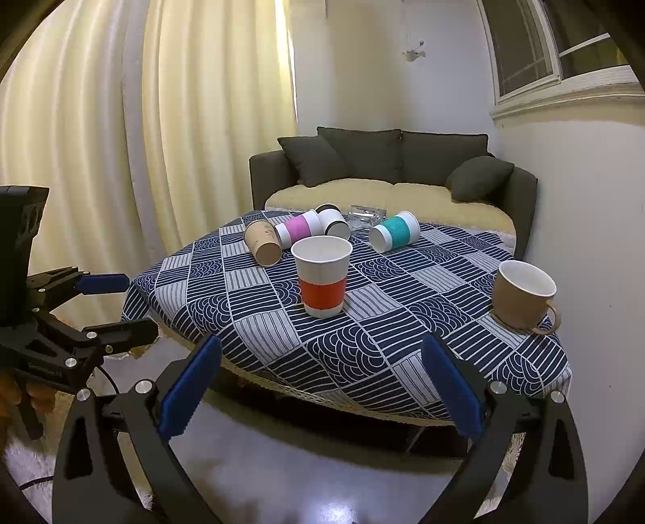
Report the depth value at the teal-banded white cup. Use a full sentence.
Relative to the camera, the teal-banded white cup sits at a depth of 46.6 cm.
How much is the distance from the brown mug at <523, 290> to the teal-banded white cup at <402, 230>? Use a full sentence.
A string stretched from the brown mug at <523, 290> to the teal-banded white cup at <402, 230> would measure 27.4 cm.
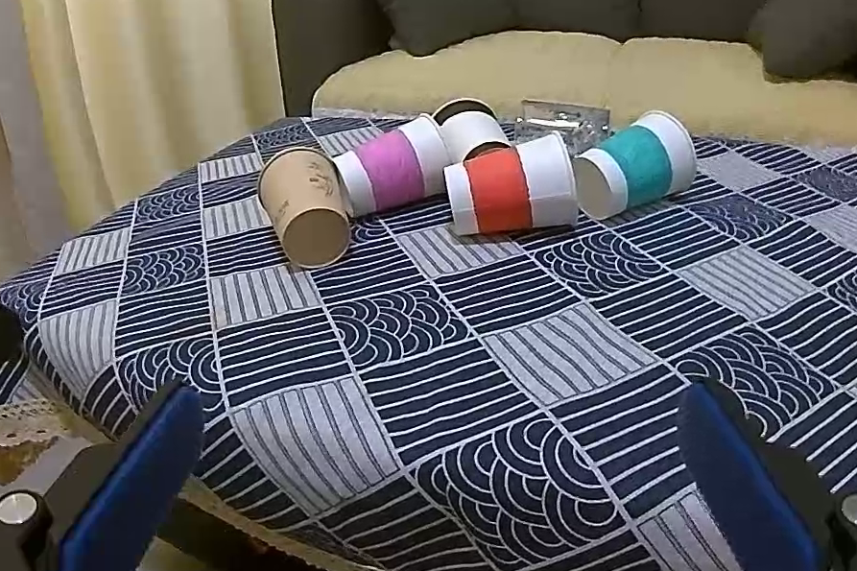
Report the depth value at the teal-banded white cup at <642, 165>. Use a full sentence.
Relative to the camera, the teal-banded white cup at <642, 165> sits at a depth of 43.6 cm.
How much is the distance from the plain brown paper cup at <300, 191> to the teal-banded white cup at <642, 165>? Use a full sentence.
A string stretched from the plain brown paper cup at <300, 191> to the teal-banded white cup at <642, 165> would measure 25.9 cm.
